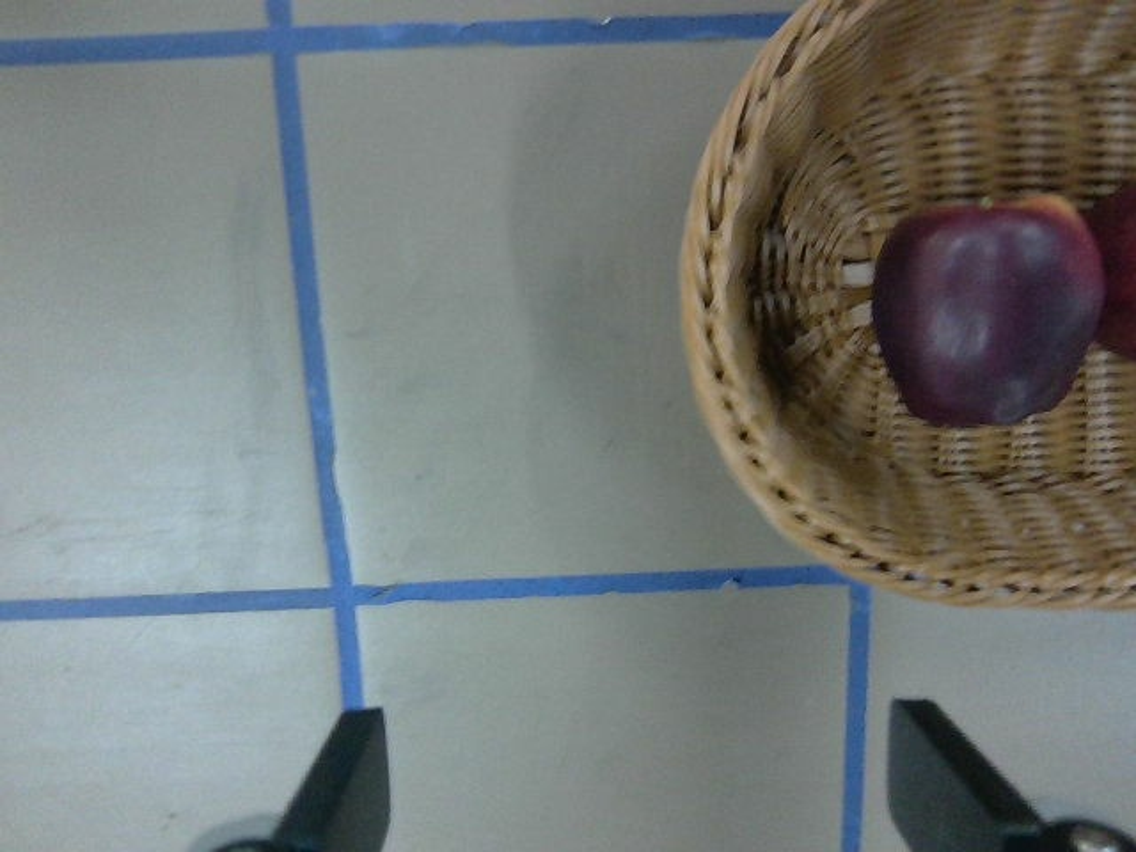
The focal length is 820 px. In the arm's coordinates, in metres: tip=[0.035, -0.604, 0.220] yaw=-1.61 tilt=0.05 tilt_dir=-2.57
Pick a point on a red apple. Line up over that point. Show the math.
Red apple: pixel (1110, 220)
Going straight down, the gripper lands at: (588, 491)
Gap right in the picture: about 0.195 m
Gap up in the picture: about 0.108 m
Picture right, in the arm's axes = (cos(yaw), sin(yaw)) = (cos(-1.61), sin(-1.61)) = (-0.039, -0.999)
Picture up, in the arm's axes = (-sin(yaw), cos(yaw)) = (0.999, -0.039)
Move = gap right * picture right + gap up * picture up = 0.195 * (-0.039, -0.999) + 0.108 * (0.999, -0.039) = (0.100, -0.199) m
New position = tip + move = (0.035, -0.604) + (0.100, -0.199) = (0.135, -0.803) m
Length of the move = sqrt(0.100^2 + (-0.199)^2) = 0.223 m
Lined up before moving (within 0.02 m)? 0.223 >= 0.02, so no
